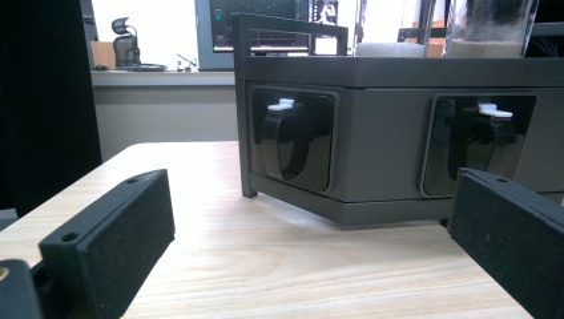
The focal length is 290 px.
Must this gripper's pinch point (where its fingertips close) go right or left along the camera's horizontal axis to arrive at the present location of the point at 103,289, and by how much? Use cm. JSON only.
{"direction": "left", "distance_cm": 4.6}

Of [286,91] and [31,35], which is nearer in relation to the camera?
[286,91]

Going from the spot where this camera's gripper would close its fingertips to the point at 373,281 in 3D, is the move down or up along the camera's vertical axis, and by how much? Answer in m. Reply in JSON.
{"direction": "down", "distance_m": 0.054}

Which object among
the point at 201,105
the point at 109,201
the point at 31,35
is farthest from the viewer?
the point at 201,105

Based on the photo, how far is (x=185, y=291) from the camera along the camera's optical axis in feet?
0.45

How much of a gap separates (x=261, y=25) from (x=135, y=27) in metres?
3.08

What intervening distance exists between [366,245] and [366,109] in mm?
82

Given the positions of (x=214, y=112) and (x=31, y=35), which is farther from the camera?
(x=214, y=112)

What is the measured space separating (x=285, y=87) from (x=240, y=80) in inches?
1.63

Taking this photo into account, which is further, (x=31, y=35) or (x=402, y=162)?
(x=31, y=35)

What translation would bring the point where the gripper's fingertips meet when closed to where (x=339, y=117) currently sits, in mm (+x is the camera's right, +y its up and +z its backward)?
(24, 32, -52)

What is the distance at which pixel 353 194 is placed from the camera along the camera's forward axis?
0.18 meters

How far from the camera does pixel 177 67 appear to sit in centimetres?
174.6

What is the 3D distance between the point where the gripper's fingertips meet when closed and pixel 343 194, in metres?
0.07

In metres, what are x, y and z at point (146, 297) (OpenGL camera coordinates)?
(-0.063, -0.064, -0.134)

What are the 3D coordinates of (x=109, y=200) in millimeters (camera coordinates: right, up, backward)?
(-42, -10, -70)

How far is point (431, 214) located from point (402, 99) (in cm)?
8.3

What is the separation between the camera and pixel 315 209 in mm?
195

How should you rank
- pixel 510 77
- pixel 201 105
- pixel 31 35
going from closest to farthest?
1. pixel 510 77
2. pixel 31 35
3. pixel 201 105

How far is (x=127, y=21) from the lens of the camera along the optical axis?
2.68 m

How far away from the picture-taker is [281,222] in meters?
0.20

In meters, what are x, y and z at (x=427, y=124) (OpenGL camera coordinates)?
(0.087, 0.022, -0.173)

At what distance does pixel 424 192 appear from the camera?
185 millimetres

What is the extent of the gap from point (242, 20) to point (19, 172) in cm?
127.5

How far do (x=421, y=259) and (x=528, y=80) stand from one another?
0.13 meters

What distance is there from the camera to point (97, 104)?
4.943 feet

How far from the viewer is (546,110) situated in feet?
0.59
